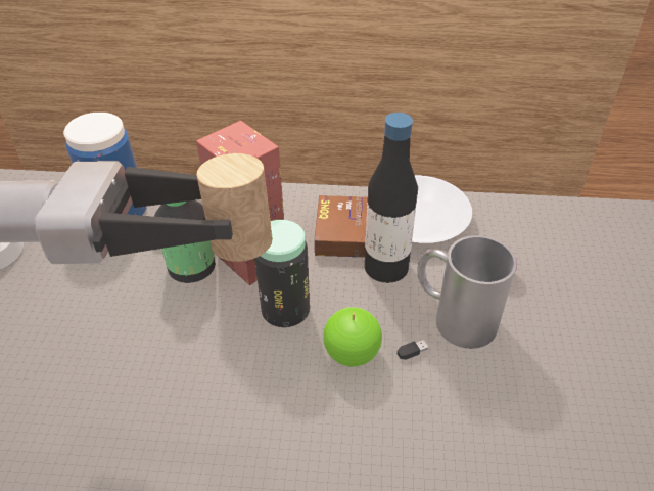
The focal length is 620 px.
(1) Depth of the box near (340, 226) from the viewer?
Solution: About 33.6 in
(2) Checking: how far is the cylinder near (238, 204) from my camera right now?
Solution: About 21.3 in
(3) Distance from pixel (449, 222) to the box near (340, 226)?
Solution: About 6.4 in
